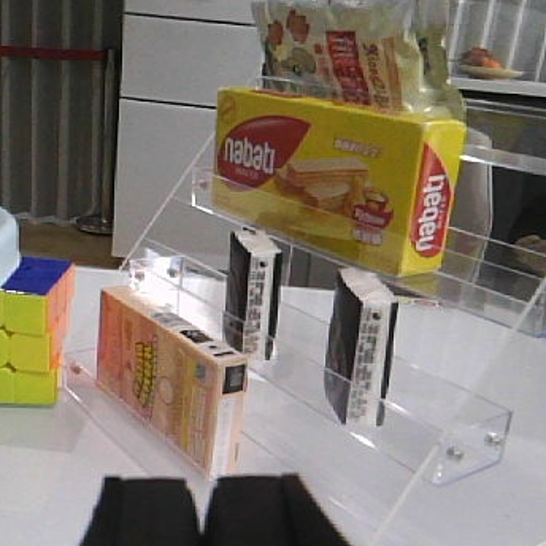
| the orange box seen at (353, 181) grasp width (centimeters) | 9 |
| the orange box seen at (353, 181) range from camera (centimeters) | 48 |
